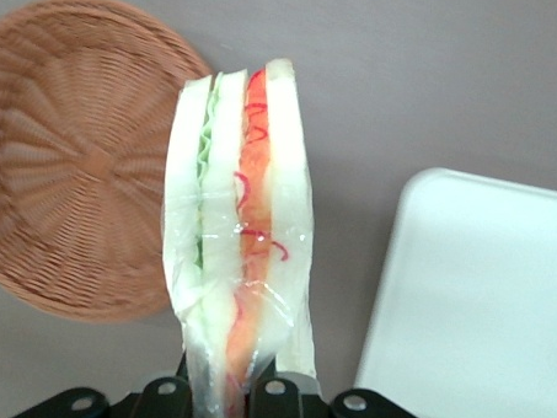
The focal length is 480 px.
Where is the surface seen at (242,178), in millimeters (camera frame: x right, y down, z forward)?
(-12, -10, 156)

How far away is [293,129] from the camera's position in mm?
168

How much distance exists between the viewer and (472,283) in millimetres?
457

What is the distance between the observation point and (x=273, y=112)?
17.3cm

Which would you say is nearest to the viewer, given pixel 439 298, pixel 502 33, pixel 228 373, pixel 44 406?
pixel 44 406

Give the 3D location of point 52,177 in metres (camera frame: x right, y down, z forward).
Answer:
(-0.226, -0.031, 0.470)

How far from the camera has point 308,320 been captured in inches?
6.19

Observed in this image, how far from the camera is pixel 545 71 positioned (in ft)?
1.364

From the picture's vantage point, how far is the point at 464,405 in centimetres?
48.1

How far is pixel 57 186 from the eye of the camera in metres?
0.471

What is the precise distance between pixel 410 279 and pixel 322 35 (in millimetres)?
244

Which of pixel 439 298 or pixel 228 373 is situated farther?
pixel 439 298

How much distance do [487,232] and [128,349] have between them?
1.259 feet

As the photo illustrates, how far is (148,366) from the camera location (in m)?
0.513

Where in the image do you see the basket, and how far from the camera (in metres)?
(59, 160), 0.466 metres

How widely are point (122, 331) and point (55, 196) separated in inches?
6.23

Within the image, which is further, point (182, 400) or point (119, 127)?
point (119, 127)

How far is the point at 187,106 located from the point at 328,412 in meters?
0.121
